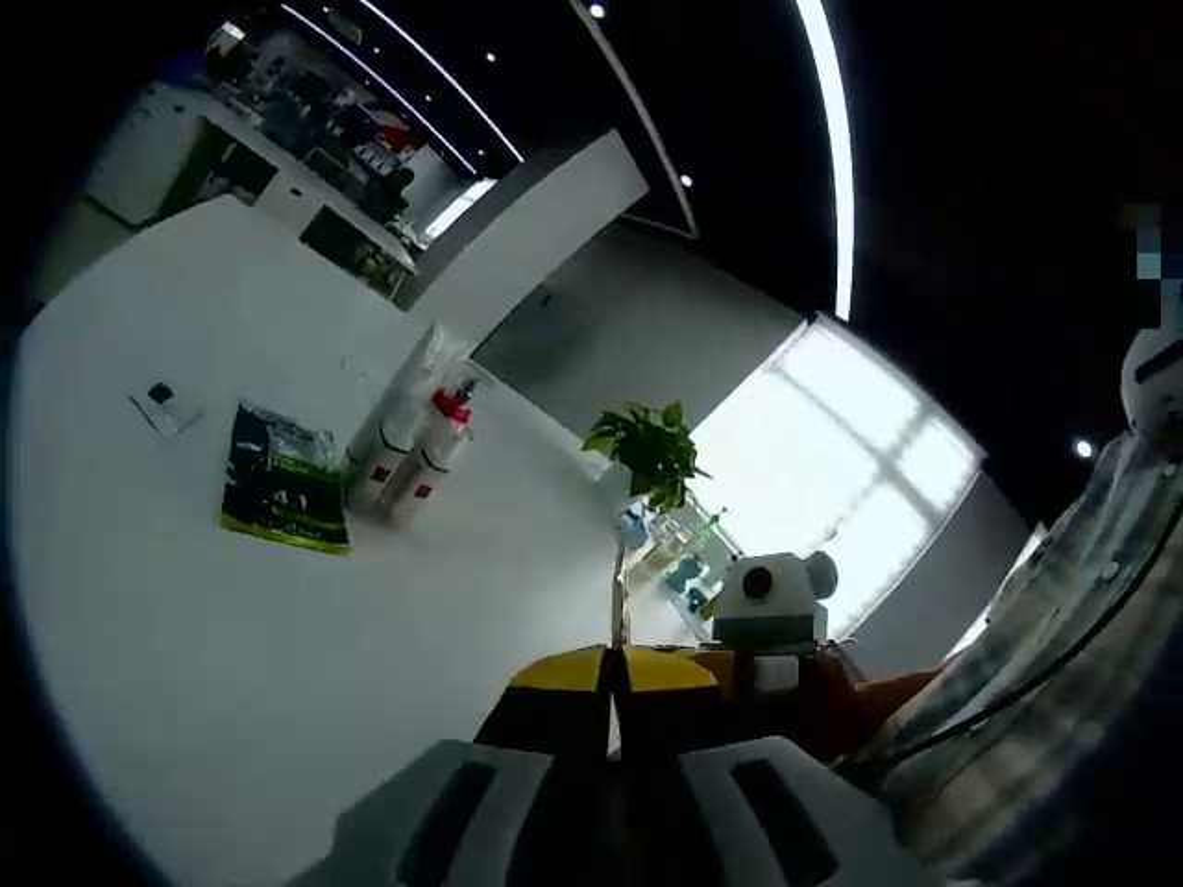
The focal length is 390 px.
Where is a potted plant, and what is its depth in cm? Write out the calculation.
Position in the image: (647, 438)
Opposite edges: (618, 412), (686, 480)
Span in pixels = sqrt((686 - 618)^2 + (480 - 412)^2) = 96 px
True span ≈ 30.2 cm
Depth = focal length * true span / span in pixels = 390 * 30.2 / 96 = 122.7 cm
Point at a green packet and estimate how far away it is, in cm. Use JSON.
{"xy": [281, 498], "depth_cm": 23.0}
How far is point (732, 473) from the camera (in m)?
2.53
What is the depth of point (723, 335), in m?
2.79
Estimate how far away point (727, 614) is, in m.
0.24
